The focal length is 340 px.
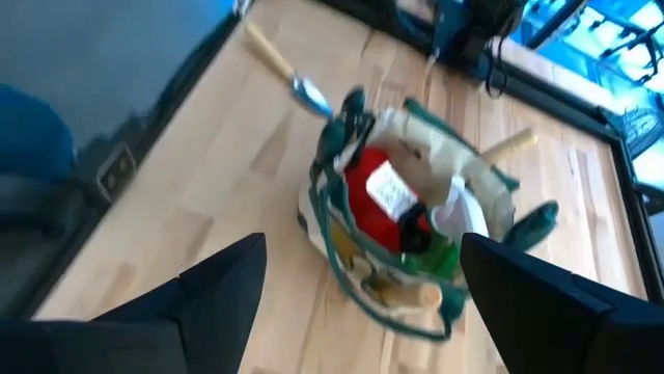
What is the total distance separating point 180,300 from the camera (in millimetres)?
63

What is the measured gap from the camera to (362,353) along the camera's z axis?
344 mm

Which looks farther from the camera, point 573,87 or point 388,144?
point 573,87

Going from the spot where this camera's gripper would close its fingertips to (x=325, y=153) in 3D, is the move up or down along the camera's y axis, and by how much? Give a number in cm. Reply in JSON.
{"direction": "up", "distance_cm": 4.6}

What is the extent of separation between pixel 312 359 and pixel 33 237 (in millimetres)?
278

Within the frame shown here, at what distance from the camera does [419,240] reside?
27.0cm

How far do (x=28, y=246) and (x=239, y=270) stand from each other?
32.8 centimetres

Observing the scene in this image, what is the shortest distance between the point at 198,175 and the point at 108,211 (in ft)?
0.301

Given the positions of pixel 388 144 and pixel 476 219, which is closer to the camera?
pixel 476 219

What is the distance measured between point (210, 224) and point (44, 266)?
5.51 inches

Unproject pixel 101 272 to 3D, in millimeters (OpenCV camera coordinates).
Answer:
(-215, 77, 302)

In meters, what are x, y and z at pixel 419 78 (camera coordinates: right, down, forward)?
(0.140, -0.188, 0.577)

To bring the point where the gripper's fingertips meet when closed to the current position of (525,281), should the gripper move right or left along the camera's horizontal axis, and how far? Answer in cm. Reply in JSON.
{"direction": "right", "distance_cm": 3.2}

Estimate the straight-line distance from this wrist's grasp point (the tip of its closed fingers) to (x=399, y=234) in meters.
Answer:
0.165

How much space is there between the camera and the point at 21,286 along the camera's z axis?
27.8 cm

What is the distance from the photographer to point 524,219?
274 mm

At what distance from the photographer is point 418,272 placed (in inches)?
9.83

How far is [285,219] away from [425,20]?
1.620 ft

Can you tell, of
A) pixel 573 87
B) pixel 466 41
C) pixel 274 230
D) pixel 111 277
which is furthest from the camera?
pixel 573 87

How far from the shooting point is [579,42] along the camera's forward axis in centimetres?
252.2

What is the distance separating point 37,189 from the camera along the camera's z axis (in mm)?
311

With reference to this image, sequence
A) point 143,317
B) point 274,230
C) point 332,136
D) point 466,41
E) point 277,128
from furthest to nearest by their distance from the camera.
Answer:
point 466,41, point 277,128, point 274,230, point 332,136, point 143,317

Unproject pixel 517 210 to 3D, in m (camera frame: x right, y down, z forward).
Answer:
(0.273, 0.034, 0.512)

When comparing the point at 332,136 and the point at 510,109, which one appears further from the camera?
the point at 510,109

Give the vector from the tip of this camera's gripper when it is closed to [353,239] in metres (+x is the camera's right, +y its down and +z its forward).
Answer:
(0.001, 0.021, 0.147)

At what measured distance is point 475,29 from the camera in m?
0.570

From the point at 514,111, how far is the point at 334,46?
0.354m
